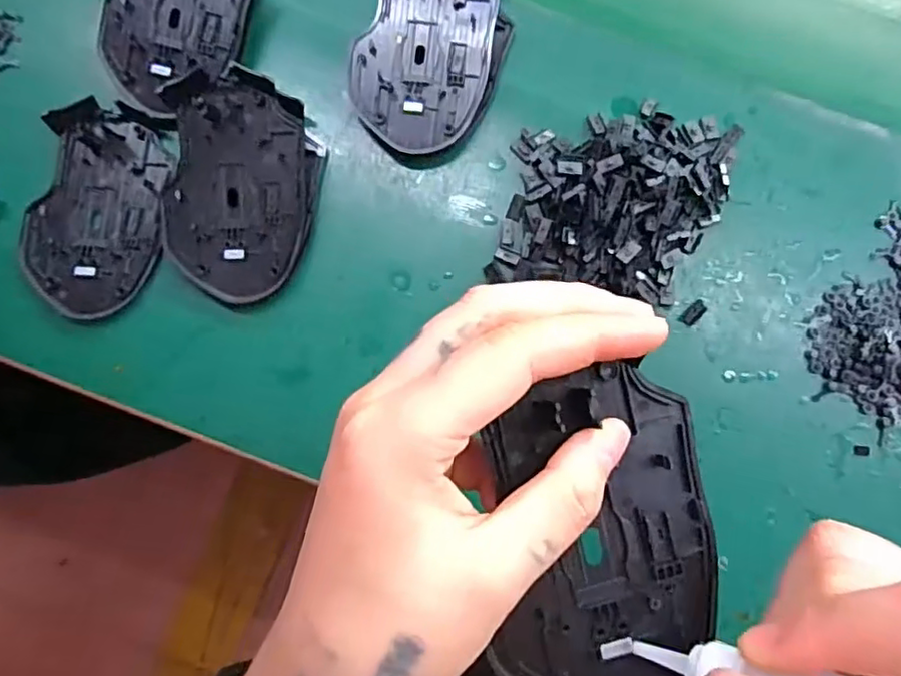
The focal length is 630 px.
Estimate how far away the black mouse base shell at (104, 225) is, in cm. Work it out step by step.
Edges: (115, 108), (76, 323)
Actual size ≈ 12.0 cm
Size in the image = √((115 − 76)² + (323 − 108)²) = 219 px
Depth = focal length × actual size / size in the image = 630 × 12.0 / 219 = 34.5 cm
